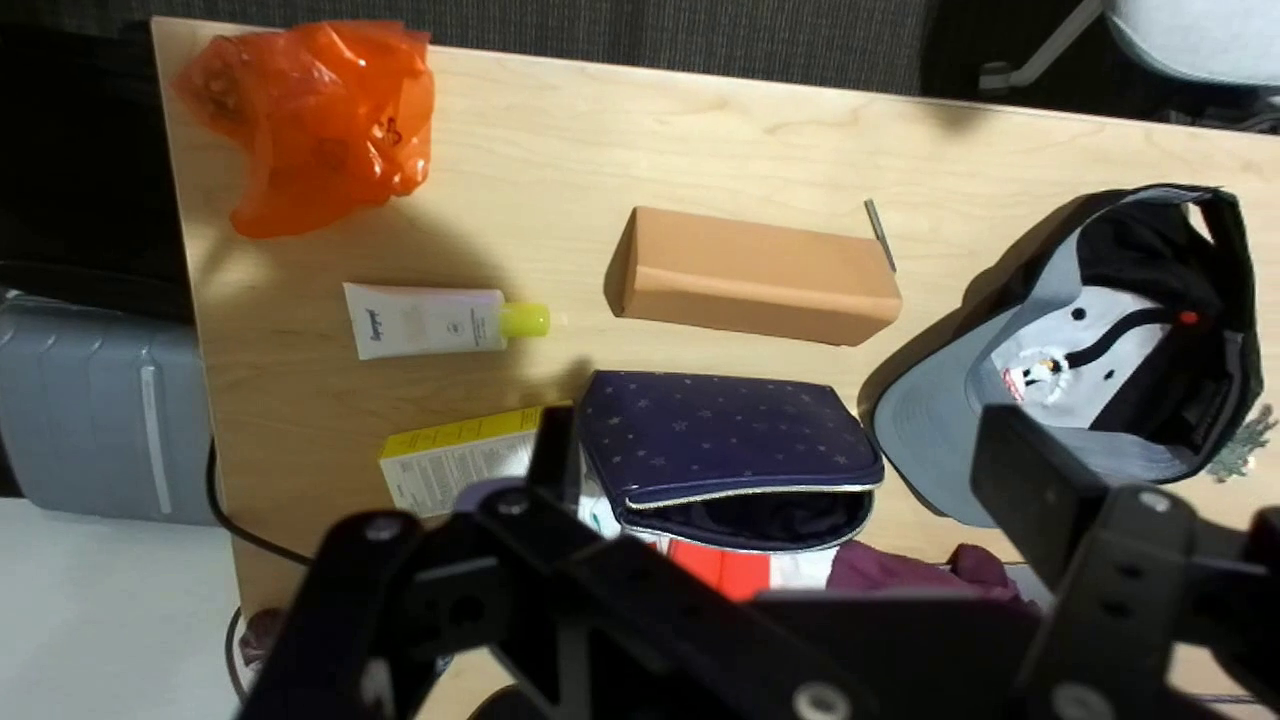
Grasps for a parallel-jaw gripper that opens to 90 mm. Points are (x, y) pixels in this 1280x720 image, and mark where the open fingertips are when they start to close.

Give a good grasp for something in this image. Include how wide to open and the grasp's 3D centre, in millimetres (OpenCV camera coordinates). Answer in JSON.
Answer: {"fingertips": [[446, 269], [454, 359]], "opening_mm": 62, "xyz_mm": [-126, -30, 474]}

